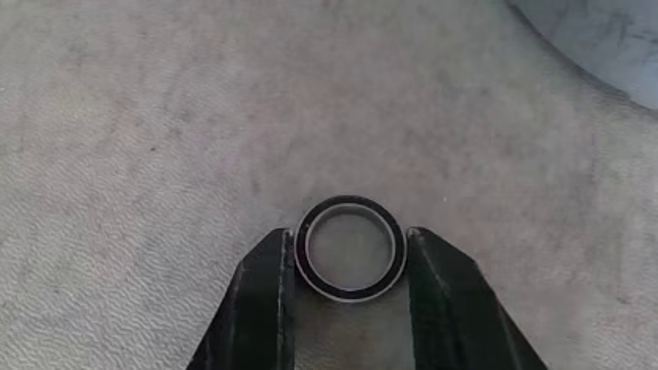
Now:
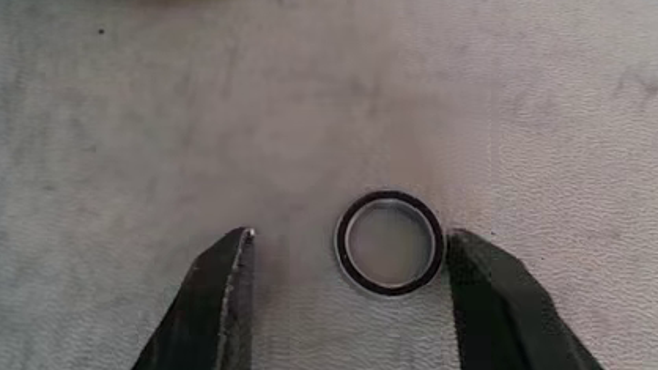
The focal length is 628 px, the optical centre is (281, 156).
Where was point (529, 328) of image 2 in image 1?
on the gripper
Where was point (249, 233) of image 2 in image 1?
moved
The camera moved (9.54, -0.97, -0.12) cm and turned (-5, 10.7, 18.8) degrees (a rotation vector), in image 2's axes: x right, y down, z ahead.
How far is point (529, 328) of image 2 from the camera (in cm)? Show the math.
In image 1: it moves with the camera, so can't triangulate
Depth ~ 7.5 cm
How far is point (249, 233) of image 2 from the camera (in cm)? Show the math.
In image 1: it moved, so can't triangulate
Depth ~ 8.5 cm
